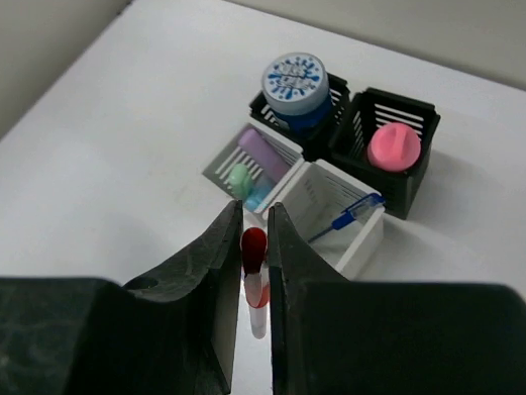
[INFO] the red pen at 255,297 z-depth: 134 mm
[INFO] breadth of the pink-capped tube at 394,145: 44 mm
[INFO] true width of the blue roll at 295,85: 61 mm
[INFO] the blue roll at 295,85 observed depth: 377 mm
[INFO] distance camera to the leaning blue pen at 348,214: 361 mm
